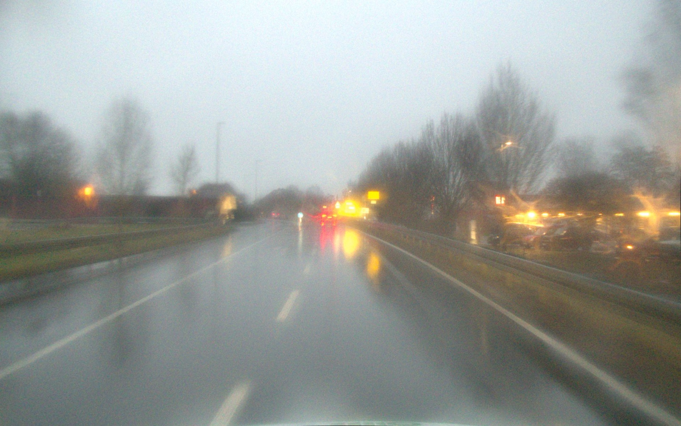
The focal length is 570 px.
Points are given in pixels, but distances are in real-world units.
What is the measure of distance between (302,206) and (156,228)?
1978cm

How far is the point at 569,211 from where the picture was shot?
3452cm

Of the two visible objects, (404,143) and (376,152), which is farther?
(376,152)

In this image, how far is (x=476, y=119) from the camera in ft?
72.6

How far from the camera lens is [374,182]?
48443mm

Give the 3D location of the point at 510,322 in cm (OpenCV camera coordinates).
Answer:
(237, 155, 825)

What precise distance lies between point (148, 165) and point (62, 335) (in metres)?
26.0

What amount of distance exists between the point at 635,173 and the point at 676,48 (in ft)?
7.30

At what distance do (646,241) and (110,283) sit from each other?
26.2 meters

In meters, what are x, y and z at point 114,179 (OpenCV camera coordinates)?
(-12.34, -1.51, 30.48)

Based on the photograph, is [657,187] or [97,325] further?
[657,187]

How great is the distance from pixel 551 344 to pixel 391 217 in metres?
41.4

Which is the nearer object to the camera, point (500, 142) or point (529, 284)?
point (529, 284)

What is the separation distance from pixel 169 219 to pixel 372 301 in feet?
73.7

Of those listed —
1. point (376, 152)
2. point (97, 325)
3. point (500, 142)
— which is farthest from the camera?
point (376, 152)

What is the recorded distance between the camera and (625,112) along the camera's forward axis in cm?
1041

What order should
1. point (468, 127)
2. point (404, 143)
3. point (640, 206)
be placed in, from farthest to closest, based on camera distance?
1. point (404, 143)
2. point (468, 127)
3. point (640, 206)

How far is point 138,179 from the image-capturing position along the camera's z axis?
3071 centimetres

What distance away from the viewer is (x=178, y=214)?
65939 mm

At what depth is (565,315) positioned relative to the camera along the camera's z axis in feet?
28.3

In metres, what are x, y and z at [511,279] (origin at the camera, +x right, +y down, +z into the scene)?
(3.69, 1.49, 12.79)

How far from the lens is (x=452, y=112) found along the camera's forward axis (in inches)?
1331

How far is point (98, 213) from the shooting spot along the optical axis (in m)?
65.1
